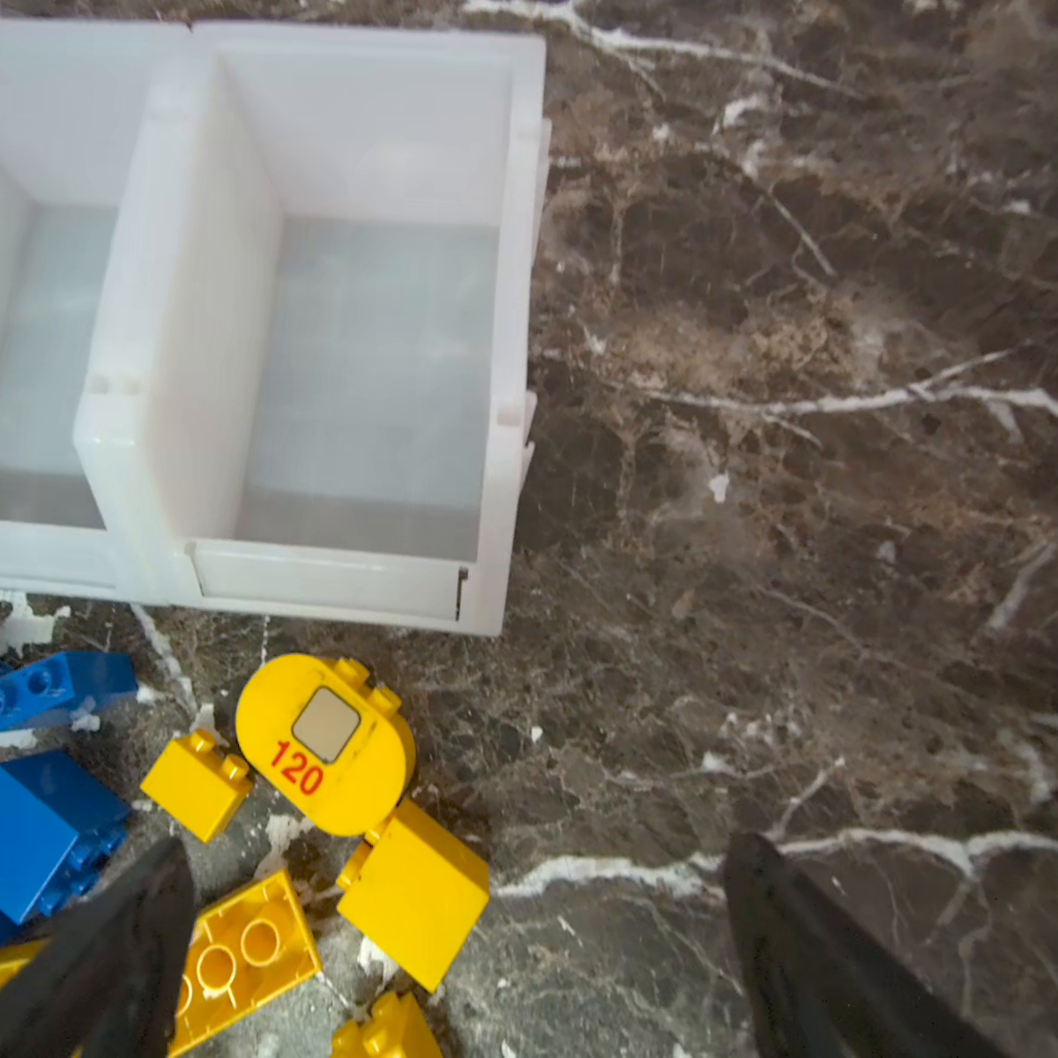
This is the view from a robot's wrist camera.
[request] Getting the blue lego at (29, 843) to the yellow brick at (199, 780) means moving it which way on screen, right or left?
[reply] right
[request] Does the yellow brick at (199, 780) have a width below 2 cm?
[reply] no
